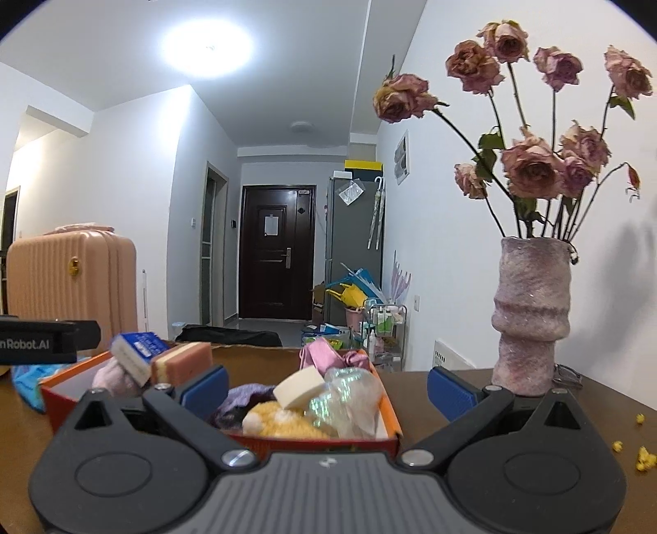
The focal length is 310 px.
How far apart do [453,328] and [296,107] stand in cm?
303.7

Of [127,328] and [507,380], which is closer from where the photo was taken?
[507,380]

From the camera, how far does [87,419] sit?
60mm

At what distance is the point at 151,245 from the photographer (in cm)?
243.2

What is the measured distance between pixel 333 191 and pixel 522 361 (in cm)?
275.1

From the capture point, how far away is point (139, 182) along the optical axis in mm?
2361

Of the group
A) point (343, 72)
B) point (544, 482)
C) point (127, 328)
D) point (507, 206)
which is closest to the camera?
point (544, 482)

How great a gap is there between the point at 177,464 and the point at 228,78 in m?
3.246

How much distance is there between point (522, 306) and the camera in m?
0.375

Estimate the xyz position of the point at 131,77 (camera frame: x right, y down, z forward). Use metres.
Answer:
(-1.894, -2.097, 1.876)

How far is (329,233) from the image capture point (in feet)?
9.667

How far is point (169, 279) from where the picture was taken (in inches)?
100.61

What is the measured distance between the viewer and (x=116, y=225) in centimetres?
239.1

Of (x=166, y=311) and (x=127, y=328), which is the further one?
(x=166, y=311)

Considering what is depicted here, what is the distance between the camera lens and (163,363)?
0.230 m

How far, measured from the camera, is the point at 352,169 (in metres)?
2.991

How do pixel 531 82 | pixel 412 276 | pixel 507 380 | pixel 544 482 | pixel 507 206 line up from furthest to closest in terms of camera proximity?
pixel 412 276
pixel 507 206
pixel 531 82
pixel 507 380
pixel 544 482

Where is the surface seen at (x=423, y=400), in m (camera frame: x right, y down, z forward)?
(0.132, 0.147, 0.400)

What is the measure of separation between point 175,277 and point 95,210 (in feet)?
3.938

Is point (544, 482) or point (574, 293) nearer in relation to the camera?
point (544, 482)

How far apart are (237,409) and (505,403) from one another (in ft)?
0.815

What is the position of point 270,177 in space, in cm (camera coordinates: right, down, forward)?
(-91.8, -186.8, 449.1)

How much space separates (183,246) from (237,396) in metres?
2.942
